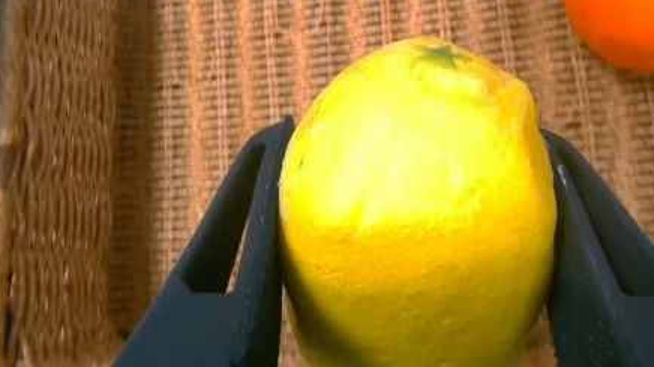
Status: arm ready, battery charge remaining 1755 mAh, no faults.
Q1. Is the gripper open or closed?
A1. It is partly open, with its fingers spread around the fruit.

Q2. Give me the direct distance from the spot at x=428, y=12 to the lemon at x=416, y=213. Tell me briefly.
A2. Approximately 17.0 cm.

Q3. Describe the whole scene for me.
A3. A dark gripper has its two fingers on either side of a large yellow citrus fruit with a small green stem spot. Below it is a brown woven surface, like the inside of a wicker basket, with a raised woven side at the left. Part of a bright orange object shows in the top right corner.

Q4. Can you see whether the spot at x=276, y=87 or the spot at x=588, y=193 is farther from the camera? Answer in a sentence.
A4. That would be the spot at x=276, y=87.

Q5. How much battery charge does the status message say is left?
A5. The status message says 1755 mAh is left.

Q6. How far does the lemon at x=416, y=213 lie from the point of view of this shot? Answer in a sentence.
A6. The lemon at x=416, y=213 sits about 9.0 cm away.

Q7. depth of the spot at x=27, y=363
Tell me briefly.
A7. Maybe 20.0 cm.

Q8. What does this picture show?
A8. It shows a yellow citrus fruit between the dark fingers of a gripper, above a brown woven surface.

